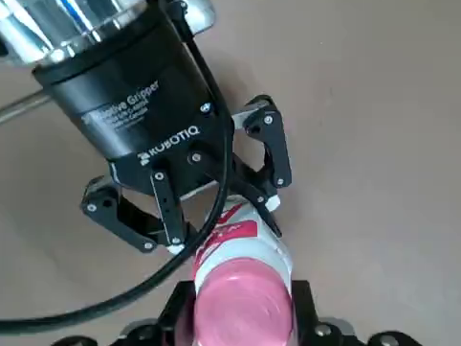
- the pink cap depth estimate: 13 cm
